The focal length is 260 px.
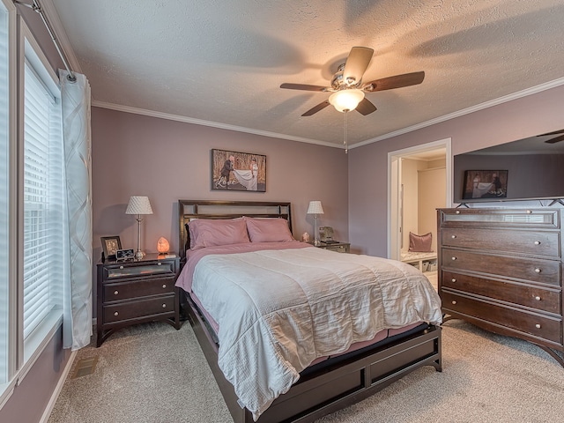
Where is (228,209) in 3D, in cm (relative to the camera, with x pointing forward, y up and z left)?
(388, 3, 80)

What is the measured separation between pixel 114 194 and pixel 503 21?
157 inches

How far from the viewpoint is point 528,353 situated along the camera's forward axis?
2.42 metres

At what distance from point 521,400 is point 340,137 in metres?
3.81

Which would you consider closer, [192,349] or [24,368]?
[24,368]

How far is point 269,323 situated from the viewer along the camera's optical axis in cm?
143

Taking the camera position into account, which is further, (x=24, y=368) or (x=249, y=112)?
(x=249, y=112)

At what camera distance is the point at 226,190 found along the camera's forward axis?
3895mm

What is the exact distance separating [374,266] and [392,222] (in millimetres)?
2536

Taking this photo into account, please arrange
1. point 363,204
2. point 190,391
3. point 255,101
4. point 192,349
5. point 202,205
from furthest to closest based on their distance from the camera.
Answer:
point 363,204 > point 202,205 > point 255,101 > point 192,349 > point 190,391

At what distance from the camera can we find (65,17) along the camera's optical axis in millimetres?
1761

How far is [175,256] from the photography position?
121 inches

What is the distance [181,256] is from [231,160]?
1545 mm

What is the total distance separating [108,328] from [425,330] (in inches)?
117

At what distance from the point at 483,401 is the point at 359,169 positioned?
374 cm

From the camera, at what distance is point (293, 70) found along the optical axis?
241 cm

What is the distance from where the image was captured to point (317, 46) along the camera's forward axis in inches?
80.6

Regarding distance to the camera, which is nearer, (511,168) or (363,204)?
(511,168)

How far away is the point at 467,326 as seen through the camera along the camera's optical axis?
2.99 m

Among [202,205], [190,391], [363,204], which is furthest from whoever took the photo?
[363,204]

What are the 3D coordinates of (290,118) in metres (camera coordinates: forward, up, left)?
(3.59, 1.28, -0.12)

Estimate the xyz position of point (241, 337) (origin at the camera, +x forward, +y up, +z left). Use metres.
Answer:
(1.39, -0.67, 0.21)

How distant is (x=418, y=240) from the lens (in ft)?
18.0
